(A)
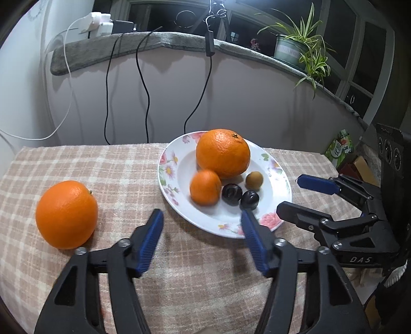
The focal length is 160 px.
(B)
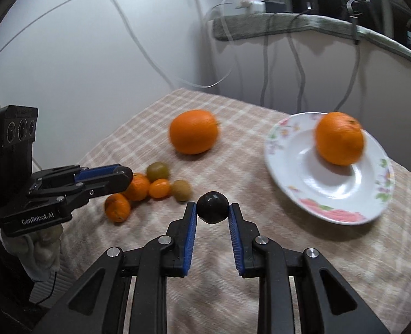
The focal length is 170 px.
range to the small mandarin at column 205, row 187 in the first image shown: 16.6 cm.
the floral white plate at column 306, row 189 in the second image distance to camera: 16.1 cm.
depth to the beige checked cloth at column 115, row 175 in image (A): 19.2 cm.
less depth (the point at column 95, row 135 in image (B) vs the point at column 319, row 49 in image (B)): The point at column 319, row 49 in image (B).
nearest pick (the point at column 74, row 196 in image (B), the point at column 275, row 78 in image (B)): The point at column 74, row 196 in image (B).
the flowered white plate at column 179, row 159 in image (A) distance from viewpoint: 20.8 cm.
